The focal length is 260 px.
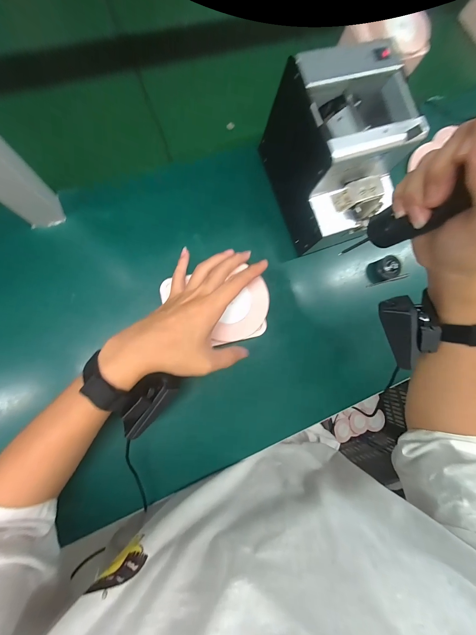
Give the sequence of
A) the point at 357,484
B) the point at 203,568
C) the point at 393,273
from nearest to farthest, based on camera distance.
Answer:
the point at 203,568 < the point at 357,484 < the point at 393,273

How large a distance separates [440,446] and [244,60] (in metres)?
0.578

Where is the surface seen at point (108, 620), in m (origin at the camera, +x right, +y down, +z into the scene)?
(-0.089, 0.208, 0.177)

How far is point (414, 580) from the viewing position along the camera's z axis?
17.4 cm

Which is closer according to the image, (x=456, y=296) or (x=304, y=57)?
(x=456, y=296)

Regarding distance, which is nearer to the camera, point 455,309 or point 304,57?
point 455,309

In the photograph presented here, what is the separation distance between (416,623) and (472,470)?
0.148 m

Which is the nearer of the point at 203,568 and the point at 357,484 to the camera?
the point at 203,568

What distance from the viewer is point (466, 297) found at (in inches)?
7.99

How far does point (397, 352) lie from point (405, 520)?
0.496ft

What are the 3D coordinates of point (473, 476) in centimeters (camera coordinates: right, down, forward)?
(21.4, 14.5, 23.3)

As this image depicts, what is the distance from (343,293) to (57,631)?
1.557 ft

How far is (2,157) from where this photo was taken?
256 millimetres

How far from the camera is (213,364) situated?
27.7 centimetres

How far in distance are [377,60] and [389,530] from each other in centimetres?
47.1

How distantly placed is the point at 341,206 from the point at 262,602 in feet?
1.273

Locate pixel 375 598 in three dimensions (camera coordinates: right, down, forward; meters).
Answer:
(0.088, 0.179, 0.163)

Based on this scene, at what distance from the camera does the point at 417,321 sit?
0.755ft

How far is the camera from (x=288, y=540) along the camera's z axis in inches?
8.52

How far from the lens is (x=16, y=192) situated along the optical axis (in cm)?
28.8

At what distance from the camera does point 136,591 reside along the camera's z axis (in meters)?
0.194

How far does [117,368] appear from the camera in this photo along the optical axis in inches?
9.78

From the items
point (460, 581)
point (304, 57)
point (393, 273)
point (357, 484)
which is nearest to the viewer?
point (460, 581)
